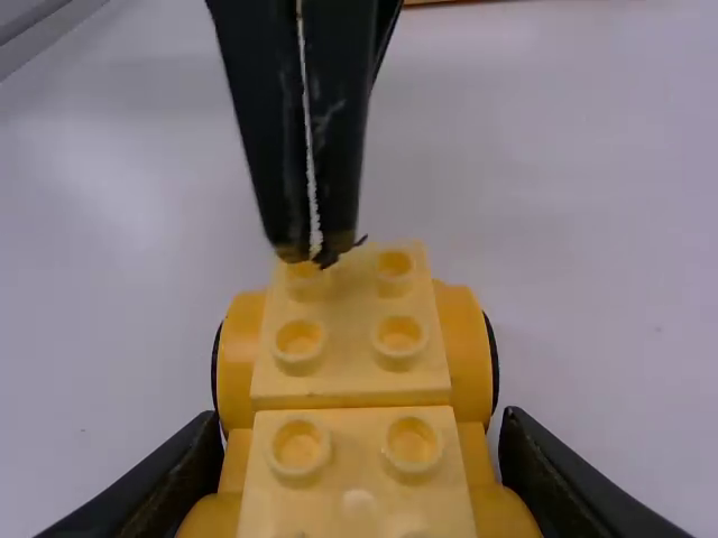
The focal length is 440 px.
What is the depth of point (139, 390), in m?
0.121
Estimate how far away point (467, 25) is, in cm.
30.7
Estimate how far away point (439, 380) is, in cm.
7.1
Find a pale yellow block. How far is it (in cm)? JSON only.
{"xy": [472, 436], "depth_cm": 8.2}
